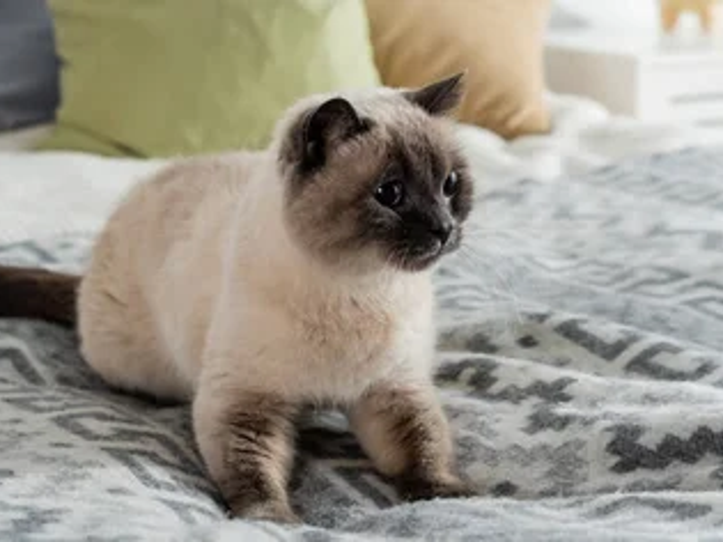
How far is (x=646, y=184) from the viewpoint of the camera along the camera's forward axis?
2.28 metres

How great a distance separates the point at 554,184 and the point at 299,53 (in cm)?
47

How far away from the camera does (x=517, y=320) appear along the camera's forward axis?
1.60m

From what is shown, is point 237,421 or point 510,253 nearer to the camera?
point 237,421

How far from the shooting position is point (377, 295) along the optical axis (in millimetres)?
1272

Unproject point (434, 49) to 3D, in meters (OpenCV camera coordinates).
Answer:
(0.13, -0.38, 2.73)

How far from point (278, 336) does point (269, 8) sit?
1308 mm

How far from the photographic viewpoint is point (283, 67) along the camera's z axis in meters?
2.45

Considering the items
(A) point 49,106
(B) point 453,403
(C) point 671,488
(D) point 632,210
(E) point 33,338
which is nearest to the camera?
(C) point 671,488

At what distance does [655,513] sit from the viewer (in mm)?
1068

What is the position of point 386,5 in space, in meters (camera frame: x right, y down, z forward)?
(0.04, -0.46, 2.76)

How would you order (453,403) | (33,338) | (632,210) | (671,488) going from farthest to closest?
(632,210), (33,338), (453,403), (671,488)

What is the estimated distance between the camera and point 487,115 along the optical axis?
2.70 metres

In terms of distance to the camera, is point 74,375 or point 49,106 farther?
point 49,106

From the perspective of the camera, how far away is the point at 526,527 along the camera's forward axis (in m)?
1.04

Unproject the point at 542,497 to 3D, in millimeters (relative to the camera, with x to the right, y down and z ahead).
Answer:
(137, 170, 1203)

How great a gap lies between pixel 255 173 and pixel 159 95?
1.14m

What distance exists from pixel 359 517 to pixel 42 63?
169cm

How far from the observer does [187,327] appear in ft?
4.57

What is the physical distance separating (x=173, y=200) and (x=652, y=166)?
1038mm

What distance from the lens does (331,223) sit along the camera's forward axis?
3.93ft

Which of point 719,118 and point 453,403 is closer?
point 453,403

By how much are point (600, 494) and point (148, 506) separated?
33cm
